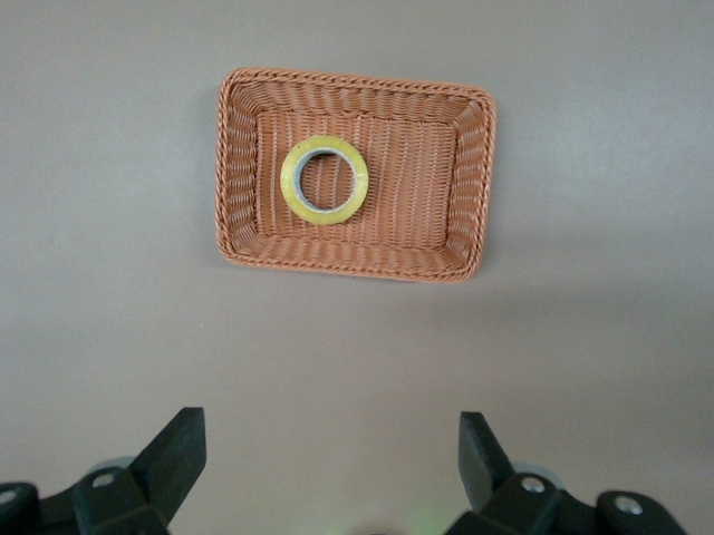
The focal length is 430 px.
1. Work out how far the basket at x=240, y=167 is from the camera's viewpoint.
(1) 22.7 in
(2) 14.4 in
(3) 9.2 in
(1)
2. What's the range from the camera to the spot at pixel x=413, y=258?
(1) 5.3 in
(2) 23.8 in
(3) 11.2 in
(2)
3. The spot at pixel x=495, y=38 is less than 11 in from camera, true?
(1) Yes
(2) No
(2)
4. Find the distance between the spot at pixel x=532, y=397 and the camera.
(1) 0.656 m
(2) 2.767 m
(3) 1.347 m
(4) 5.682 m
(1)
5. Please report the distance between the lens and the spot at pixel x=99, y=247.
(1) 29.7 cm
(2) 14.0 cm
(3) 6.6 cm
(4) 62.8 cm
(4)
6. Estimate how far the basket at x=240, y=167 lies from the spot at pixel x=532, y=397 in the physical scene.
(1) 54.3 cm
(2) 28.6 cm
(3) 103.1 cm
(1)
